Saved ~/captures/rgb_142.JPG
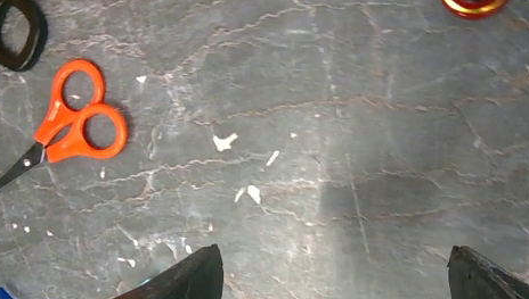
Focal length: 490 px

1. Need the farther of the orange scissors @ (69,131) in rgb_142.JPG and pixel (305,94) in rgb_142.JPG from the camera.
the orange scissors @ (69,131) in rgb_142.JPG
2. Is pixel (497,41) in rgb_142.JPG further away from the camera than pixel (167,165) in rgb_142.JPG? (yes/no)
no
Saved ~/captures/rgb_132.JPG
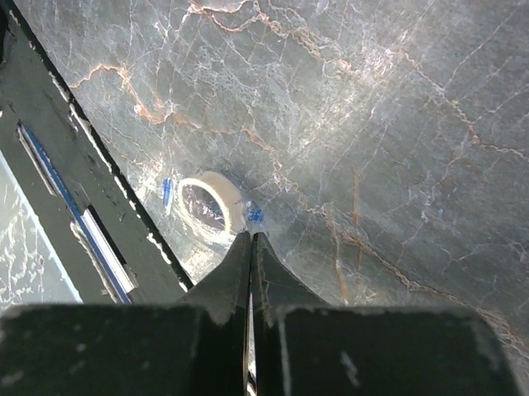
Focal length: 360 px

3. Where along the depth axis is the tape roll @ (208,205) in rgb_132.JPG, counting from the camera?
~6.9 in
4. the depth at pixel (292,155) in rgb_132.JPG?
~6.1 in
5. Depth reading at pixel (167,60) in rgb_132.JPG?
~7.3 in
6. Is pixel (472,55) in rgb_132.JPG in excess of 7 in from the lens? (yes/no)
no
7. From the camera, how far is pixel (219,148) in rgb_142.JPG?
~8.4 in
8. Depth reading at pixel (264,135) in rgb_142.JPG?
~8.1 in
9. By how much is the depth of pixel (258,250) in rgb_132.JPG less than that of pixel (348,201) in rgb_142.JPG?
3.0 in
